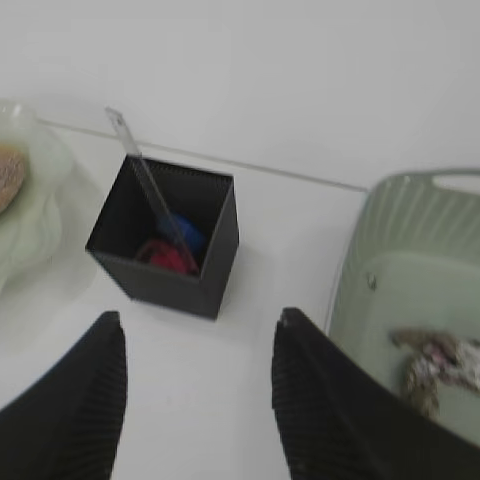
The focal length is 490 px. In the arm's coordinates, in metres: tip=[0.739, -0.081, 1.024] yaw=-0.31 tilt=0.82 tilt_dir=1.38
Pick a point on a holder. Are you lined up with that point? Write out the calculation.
Holder: pixel (170, 275)
Going straight down, the gripper lands at: (233, 387)
Gap right in the picture ≈ -0.031 m
Gap up in the picture ≈ 0.056 m
Picture right, in the arm's axes = (cos(yaw), sin(yaw)) = (cos(-0.31), sin(-0.31)) = (0.952, -0.305)
Picture up, in the arm's axes = (-sin(yaw), cos(yaw)) = (0.305, 0.952)
Move = gap right × picture right + gap up × picture up = -0.031 × (0.952, -0.305) + 0.056 × (0.305, 0.952) = (-0.012, 0.063) m
New position = tip + move = (0.739, -0.081) + (-0.012, 0.063) = (0.727, -0.018) m
Length of the move = √((-0.012)² + 0.063²) = 0.064 m
Lined up (within 0.02 m)? 0.064 ≥ 0.02, so no
